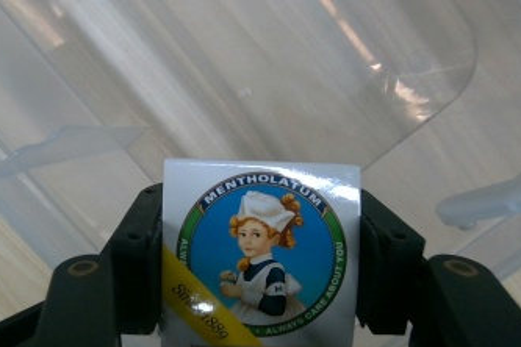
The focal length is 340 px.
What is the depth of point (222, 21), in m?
0.171
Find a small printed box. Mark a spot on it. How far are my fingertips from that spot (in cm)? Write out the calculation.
Where the fingertips would meet: at (248, 207), depth ≈ 11.2 cm
Small printed box: at (262, 216), depth ≈ 8.2 cm
Forward = object depth − fingertip depth = 8.2 − 11.2 = -3.0 cm
Right of the fingertips ≈ 0.1 cm
Down from the fingertips ≈ 0.0 cm
Total distance = √(forward² + right² + down²) = √((-3.0)² + 0.1² + 0.0²) = 3.0 cm
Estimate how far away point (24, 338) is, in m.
0.066
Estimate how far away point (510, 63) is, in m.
0.173
